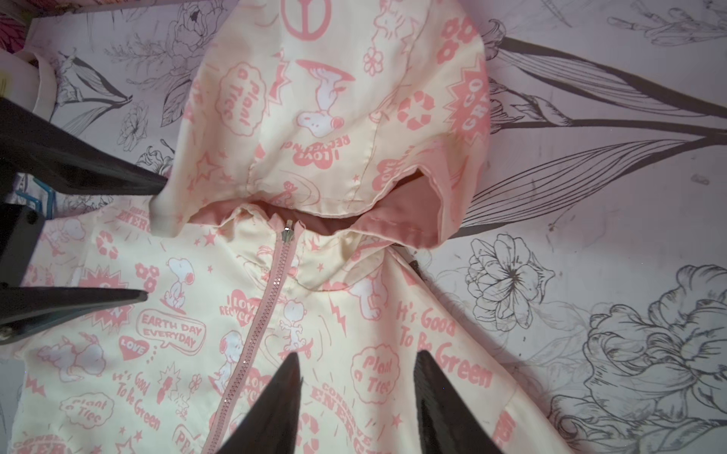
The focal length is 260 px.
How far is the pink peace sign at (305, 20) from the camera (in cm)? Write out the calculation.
True span ≈ 3.0 cm
Edges: (283, 20), (330, 20)
Apparent span = 330 - 283 = 47 px
Distance from the camera = focal length × true span / apparent span = 260 × 3.0 / 47 = 16.6 cm
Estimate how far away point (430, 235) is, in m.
0.167
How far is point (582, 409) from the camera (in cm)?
16.4
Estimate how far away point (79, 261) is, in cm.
31.0
